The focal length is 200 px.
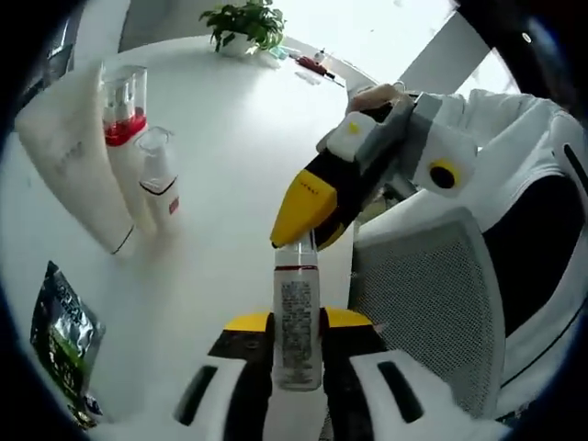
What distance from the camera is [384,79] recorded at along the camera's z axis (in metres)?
1.621

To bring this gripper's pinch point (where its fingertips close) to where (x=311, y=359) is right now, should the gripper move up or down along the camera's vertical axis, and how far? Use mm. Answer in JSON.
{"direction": "down", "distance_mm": 29}

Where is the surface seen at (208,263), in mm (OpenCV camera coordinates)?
(-96, 46, 190)

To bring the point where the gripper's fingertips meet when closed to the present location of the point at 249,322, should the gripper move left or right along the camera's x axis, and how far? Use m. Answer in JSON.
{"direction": "left", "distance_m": 0.023}

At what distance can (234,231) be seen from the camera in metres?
0.223

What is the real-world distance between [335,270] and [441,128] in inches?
8.50

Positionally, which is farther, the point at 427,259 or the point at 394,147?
the point at 427,259

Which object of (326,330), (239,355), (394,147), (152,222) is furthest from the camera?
(152,222)

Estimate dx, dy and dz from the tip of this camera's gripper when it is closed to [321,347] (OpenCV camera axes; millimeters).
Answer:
(16, 23, -30)

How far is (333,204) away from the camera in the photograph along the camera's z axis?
0.112 metres

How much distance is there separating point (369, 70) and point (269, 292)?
2.413 m

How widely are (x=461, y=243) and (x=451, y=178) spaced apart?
134mm

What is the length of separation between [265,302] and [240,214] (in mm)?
112

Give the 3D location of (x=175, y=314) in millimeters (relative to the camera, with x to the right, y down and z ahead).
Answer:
(-119, 92, 146)

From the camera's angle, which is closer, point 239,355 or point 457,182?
point 239,355

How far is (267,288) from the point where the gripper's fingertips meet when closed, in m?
0.090

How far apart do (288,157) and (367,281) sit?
0.816ft

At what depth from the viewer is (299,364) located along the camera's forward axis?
0.088 m

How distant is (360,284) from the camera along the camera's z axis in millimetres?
262

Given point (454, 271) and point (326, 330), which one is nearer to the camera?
point (326, 330)

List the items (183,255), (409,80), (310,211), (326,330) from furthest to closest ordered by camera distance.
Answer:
(409,80)
(183,255)
(310,211)
(326,330)

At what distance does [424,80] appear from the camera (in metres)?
1.412

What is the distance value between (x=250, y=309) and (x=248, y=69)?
76.7cm

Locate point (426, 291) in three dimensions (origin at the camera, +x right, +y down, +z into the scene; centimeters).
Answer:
(16.2, 8.9, 19.2)

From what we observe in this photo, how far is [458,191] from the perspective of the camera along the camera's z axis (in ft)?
0.376

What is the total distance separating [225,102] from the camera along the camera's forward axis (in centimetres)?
36.0

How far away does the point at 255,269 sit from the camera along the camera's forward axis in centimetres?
21.1
